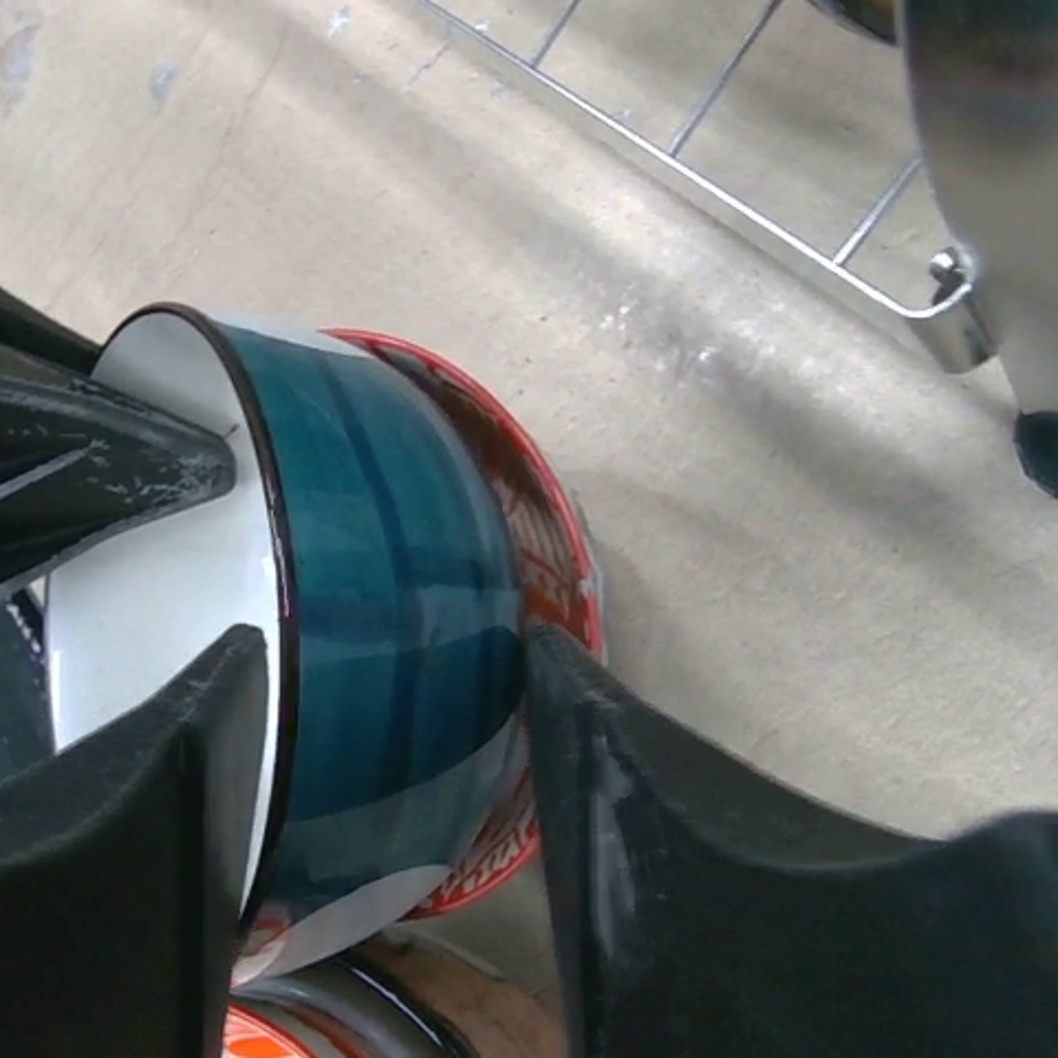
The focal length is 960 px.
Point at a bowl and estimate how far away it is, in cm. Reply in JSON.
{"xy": [351, 552], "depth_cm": 12.6}
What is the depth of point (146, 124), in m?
0.343
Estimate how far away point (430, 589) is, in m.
0.133
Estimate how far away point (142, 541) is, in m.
0.200
